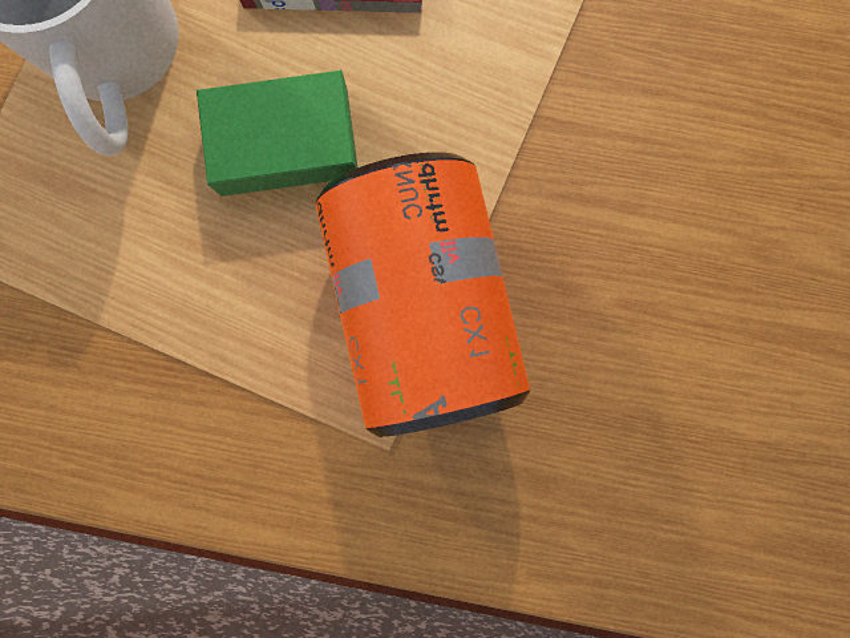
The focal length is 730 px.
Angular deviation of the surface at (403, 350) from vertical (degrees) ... 70°
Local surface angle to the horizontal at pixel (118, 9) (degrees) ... 89°
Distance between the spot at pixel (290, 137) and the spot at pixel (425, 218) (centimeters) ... 9.4 cm
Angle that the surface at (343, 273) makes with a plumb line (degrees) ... 35°
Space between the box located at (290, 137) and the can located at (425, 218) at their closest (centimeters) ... 1.5 cm
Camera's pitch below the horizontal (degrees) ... 86°
